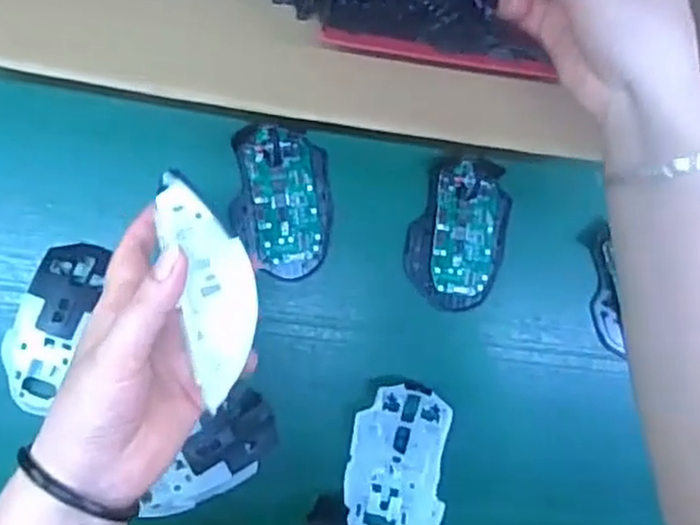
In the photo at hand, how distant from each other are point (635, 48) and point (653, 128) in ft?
0.125

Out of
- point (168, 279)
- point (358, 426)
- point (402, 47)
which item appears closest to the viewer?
point (168, 279)

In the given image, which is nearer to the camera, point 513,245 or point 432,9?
point 432,9

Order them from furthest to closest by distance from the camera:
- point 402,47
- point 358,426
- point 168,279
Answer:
point 358,426 → point 402,47 → point 168,279

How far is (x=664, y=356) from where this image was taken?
35.2 centimetres

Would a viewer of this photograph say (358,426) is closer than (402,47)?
No

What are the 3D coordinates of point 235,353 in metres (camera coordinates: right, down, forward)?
(-0.054, 0.042, 0.335)

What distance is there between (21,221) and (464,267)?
0.323 m

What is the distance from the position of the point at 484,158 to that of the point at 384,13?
0.151 metres

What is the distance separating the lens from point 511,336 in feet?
1.849

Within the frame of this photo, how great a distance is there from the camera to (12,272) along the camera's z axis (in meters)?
0.490

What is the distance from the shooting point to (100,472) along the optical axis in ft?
1.034

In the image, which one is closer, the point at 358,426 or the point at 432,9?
the point at 432,9

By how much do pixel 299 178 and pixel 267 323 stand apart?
10.9 centimetres

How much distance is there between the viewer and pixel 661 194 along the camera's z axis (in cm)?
34.2

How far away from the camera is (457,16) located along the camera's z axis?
0.447 metres

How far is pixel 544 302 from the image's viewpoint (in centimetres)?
55.7

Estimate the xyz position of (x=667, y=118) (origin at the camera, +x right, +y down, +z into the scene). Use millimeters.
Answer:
(143, -65, 329)

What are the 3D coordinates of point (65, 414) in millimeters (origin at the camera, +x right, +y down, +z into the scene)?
(-126, 67, 314)

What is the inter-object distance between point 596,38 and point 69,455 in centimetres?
30.4

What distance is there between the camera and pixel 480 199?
549 millimetres

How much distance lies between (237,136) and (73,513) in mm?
281

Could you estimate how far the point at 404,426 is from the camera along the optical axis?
530 mm
